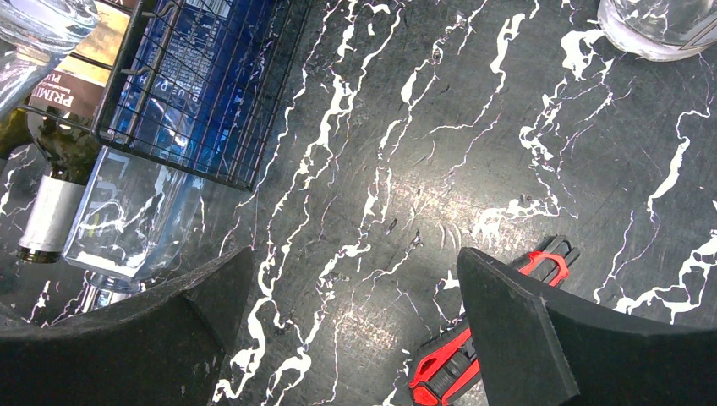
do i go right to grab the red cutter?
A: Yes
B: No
A
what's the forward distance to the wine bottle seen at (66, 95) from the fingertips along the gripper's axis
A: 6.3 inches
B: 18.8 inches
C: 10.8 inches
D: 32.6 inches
A
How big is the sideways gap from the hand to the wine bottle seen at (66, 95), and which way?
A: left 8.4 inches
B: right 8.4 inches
A
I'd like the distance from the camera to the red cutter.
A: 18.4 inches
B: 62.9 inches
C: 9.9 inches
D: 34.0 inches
C
